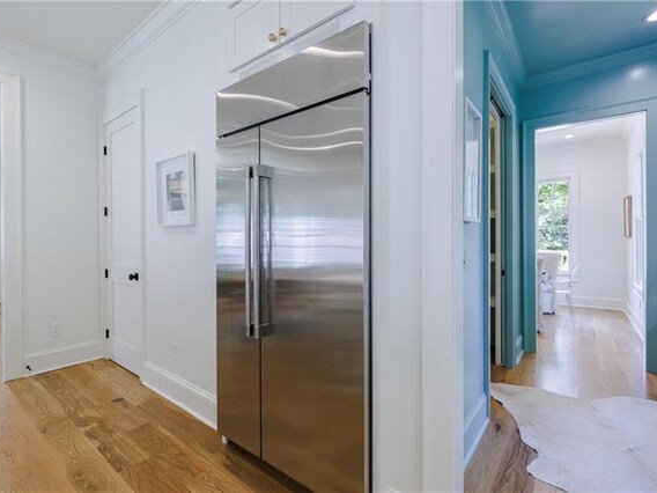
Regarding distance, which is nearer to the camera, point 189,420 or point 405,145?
point 405,145

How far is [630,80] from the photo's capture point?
3.15 metres

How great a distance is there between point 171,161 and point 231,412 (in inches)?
73.3

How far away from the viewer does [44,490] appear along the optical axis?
5.67 ft

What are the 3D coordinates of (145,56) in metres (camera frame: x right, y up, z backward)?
(-1.57, 1.63, -3.00)

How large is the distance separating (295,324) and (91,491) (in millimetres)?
1289

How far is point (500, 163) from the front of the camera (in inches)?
128

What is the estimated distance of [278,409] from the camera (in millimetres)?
1749

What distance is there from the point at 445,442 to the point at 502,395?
1702 mm

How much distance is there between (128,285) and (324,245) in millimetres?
2504

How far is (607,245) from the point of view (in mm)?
5727

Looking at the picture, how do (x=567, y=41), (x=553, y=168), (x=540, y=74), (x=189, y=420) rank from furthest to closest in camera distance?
(x=553, y=168) > (x=540, y=74) > (x=567, y=41) > (x=189, y=420)

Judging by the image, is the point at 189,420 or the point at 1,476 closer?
the point at 1,476

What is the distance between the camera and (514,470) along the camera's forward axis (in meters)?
1.84

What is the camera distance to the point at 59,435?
2180 millimetres

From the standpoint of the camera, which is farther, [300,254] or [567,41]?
[567,41]

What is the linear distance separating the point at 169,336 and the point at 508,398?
104 inches

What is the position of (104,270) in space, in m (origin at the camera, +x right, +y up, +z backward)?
(-2.27, -0.24, -3.57)

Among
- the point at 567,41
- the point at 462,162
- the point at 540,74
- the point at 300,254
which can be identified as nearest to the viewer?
the point at 462,162

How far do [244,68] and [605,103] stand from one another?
3376mm

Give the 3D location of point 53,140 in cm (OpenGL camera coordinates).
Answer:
(-262, 101, -336)

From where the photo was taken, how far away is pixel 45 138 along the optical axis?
3.31 metres

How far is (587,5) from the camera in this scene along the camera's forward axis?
2.49 m
